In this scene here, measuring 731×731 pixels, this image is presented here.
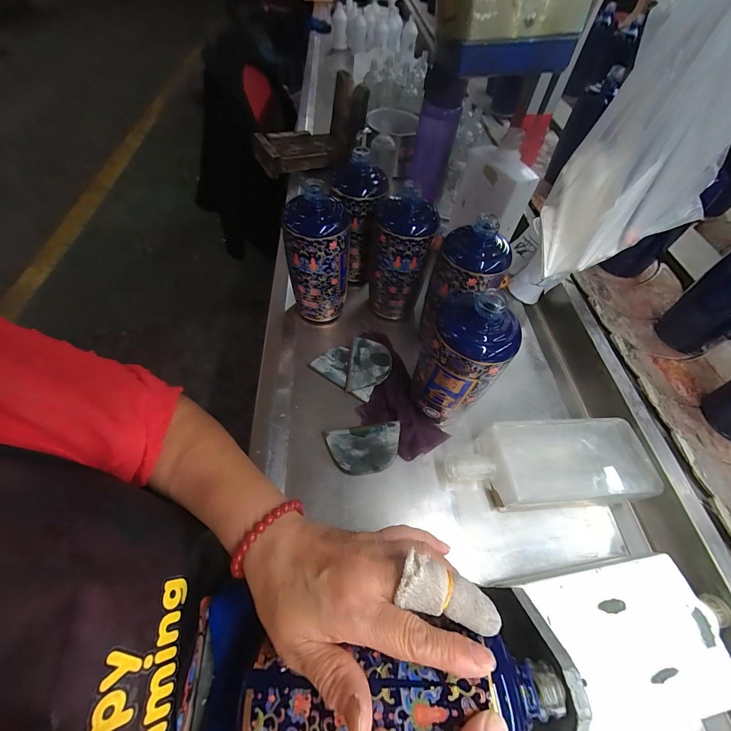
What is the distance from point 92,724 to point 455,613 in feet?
0.67

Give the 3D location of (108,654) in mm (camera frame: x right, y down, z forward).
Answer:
(-146, 164, 181)

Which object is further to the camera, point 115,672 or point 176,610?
point 176,610

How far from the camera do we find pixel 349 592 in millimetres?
188

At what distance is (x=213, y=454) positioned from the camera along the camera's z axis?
0.943 ft

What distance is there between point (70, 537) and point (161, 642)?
0.09 meters

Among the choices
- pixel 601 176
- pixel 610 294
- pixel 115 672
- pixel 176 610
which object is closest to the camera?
pixel 115 672

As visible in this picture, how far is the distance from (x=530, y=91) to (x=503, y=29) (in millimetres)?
111

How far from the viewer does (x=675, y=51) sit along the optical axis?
0.24 metres

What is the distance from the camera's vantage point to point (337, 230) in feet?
1.23

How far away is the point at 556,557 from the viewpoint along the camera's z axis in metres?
0.34

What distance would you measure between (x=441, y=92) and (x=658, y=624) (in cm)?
75.9

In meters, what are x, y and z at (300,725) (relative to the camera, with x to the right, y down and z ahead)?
(-0.036, 0.203, 0.180)

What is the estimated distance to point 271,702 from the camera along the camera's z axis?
0.618ft

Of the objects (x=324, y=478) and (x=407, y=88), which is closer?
(x=324, y=478)

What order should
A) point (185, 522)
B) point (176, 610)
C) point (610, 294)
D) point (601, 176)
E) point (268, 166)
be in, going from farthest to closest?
point (268, 166)
point (610, 294)
point (601, 176)
point (185, 522)
point (176, 610)

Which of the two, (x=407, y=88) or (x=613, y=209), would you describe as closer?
(x=613, y=209)

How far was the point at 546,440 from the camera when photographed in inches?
14.28

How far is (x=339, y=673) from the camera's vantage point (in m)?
0.17

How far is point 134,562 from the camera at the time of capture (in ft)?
0.68

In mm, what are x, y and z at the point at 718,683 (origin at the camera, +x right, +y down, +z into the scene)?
(286, 257, 259)

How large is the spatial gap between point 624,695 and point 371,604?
0.24 metres

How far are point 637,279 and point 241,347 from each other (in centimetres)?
115.8
